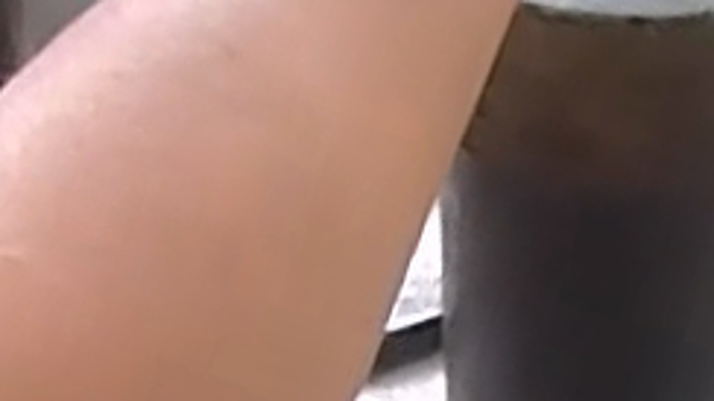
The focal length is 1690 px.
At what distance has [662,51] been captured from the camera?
18.81 inches

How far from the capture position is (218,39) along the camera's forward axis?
1.009 feet

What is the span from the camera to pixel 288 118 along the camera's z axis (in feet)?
0.981

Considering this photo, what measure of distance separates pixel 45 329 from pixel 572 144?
283 millimetres

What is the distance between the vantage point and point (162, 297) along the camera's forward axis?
0.269m

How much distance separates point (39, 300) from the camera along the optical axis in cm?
26.2

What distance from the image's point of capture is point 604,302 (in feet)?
2.008

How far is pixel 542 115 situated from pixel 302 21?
0.210 metres

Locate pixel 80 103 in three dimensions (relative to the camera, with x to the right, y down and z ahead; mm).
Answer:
(-47, -17, 297)

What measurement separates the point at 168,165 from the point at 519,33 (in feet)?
0.746

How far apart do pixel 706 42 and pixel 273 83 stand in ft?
0.699

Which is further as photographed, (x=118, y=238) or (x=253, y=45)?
(x=253, y=45)

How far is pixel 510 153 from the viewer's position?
0.534m

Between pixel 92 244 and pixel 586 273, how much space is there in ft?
1.152

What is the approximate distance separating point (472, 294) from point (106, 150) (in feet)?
1.135

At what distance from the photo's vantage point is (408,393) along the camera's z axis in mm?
702

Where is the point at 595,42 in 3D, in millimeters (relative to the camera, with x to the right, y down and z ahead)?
(68, -45, 482)

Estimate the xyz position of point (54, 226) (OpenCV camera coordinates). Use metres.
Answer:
(-0.047, 0.004, 0.271)

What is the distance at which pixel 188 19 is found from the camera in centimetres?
31.2
